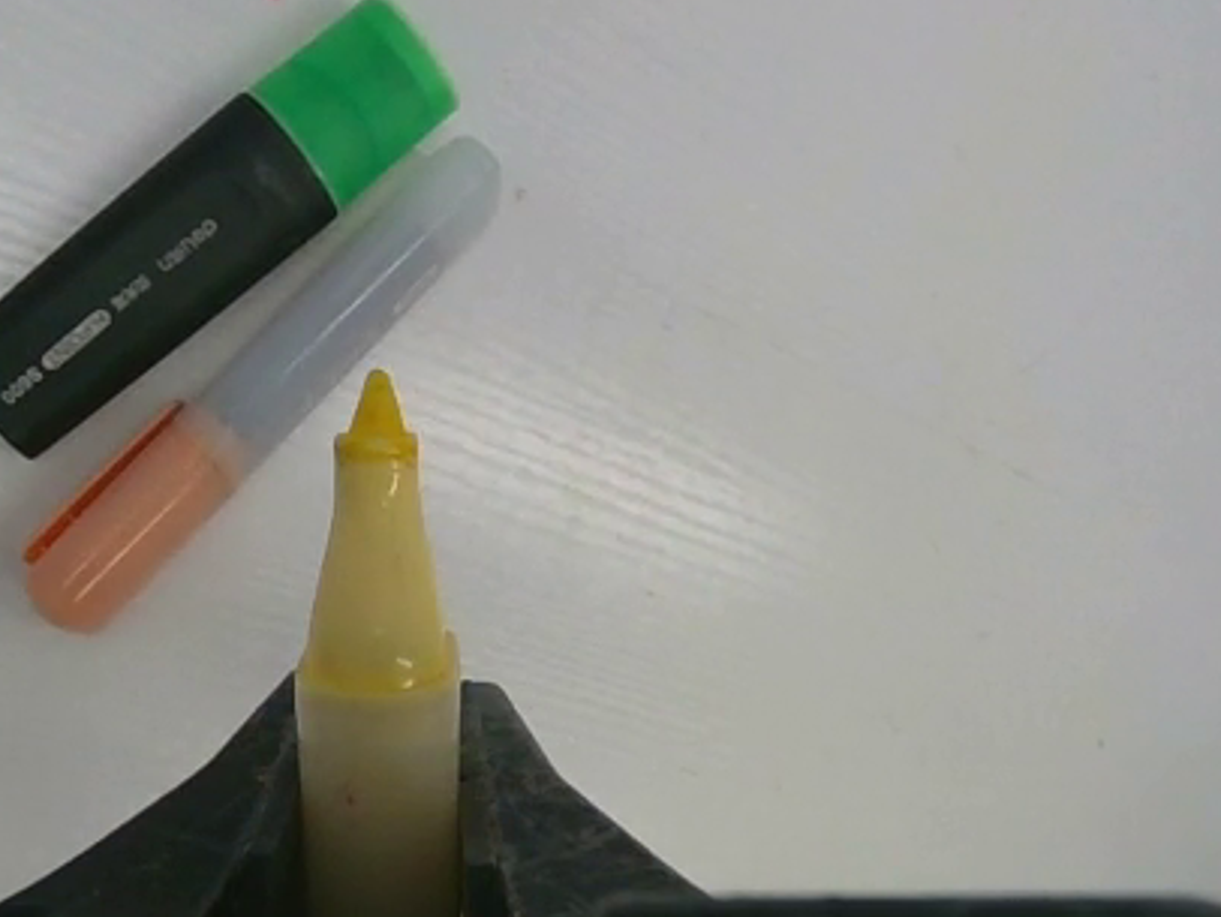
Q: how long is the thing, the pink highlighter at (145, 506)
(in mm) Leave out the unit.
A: 117
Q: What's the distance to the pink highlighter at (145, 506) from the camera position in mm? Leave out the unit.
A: 205
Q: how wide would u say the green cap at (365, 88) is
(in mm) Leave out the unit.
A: 31
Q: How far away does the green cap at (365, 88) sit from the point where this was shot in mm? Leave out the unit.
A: 211
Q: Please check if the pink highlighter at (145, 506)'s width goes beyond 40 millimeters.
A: nope
